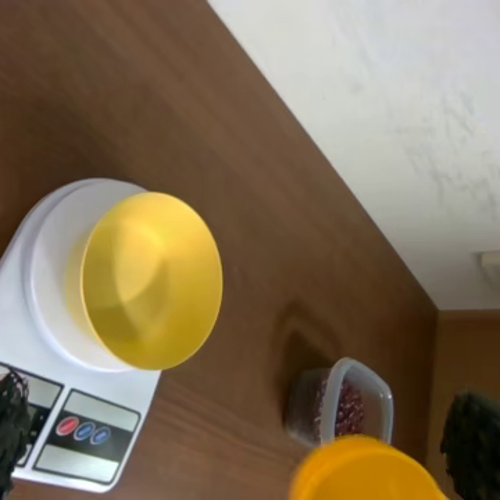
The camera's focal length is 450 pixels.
1. Which direction of camera yaw, left or right, would bring the scale at column 90, row 397 closer to the middle of the image?
A) right B) left
B)
2. Scanning this image right to left, as in Arabic, would you reach the scale at column 90, row 397 after or before the centre?
A) before B) after
B)
